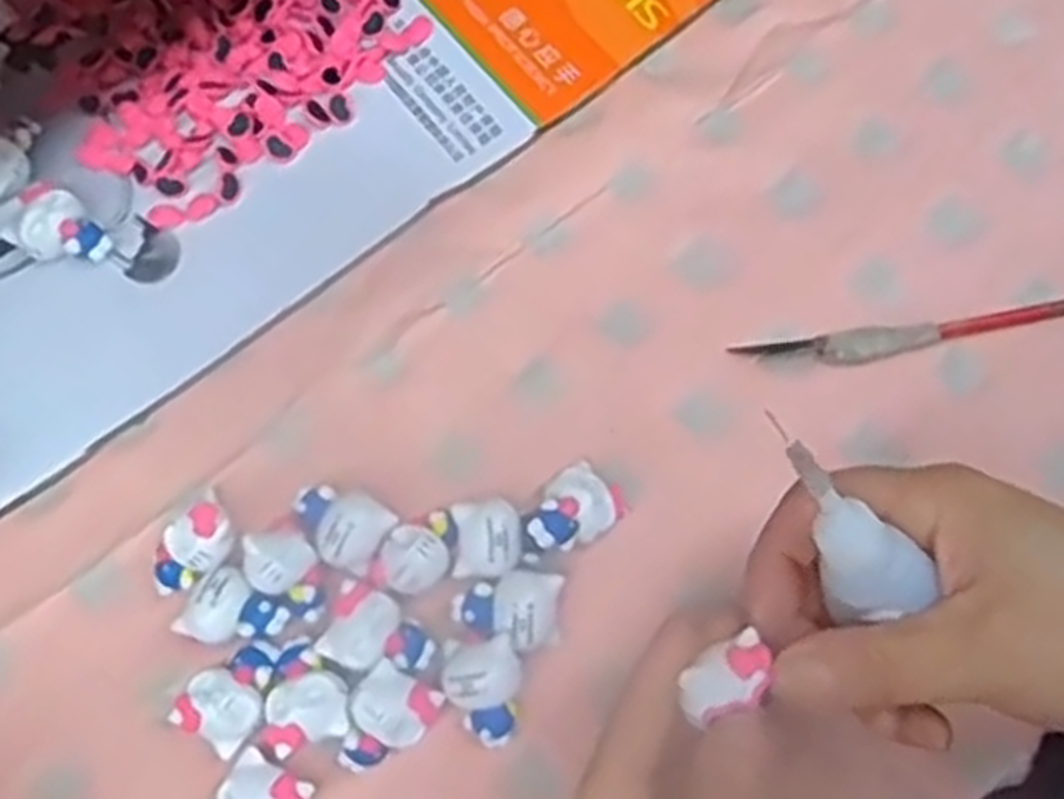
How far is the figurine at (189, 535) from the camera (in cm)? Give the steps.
Endpoints: (154, 578), (228, 514)
Actual span ~ 3.2 cm
Span in the image = sqrt((228 - 154)**2 + (578 - 514)**2) = 98 px
Focal length ~ 1180 px
Depth = focal length * actual span / span in the image = 1180 * 3.2 / 98 = 38.5 cm
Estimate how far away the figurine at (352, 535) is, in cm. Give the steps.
Endpoints: (297, 496), (378, 549)
Actual span ~ 3.2 cm
Span in the image = sqrt((378 - 297)**2 + (549 - 496)**2) = 97 px
Depth = focal length * actual span / span in the image = 1180 * 3.2 / 97 = 38.9 cm
